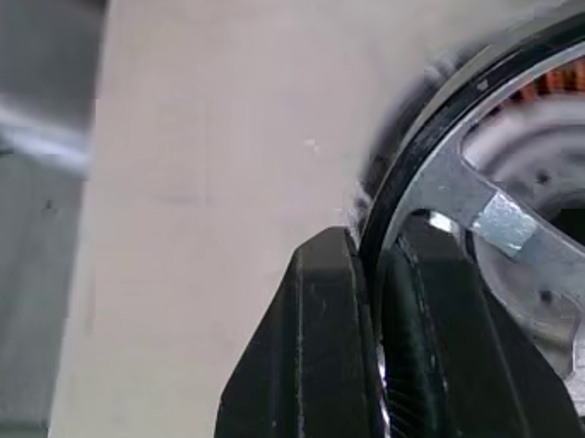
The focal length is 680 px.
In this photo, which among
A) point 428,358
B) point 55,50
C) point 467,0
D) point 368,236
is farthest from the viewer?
point 55,50

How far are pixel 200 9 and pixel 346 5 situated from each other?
4.4 cm

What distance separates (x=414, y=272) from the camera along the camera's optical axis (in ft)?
0.247

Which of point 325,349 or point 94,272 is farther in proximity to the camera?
point 94,272

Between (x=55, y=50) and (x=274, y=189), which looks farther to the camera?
(x=55, y=50)

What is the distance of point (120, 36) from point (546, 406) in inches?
7.04

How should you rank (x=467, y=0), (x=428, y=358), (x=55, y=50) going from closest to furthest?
(x=428, y=358)
(x=467, y=0)
(x=55, y=50)

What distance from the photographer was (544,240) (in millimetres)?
90

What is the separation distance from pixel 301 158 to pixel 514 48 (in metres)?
0.109

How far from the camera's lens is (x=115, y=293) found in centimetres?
19.4

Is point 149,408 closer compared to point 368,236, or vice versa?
point 368,236

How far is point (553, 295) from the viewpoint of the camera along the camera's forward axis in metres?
0.094

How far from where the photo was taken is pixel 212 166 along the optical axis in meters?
0.193

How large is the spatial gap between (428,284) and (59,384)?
0.492 ft

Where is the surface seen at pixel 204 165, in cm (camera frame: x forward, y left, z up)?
(19.4, 2.5, 1.6)

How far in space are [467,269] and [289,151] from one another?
11.7cm

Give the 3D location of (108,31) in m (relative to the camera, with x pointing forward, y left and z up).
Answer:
(0.208, 0.057, 0.058)

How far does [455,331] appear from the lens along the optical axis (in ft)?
0.223

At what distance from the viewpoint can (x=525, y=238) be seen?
3.54 inches

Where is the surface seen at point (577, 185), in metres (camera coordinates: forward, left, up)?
(0.105, -0.045, 0.005)

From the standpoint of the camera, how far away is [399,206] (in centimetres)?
8.7

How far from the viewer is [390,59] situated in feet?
0.613
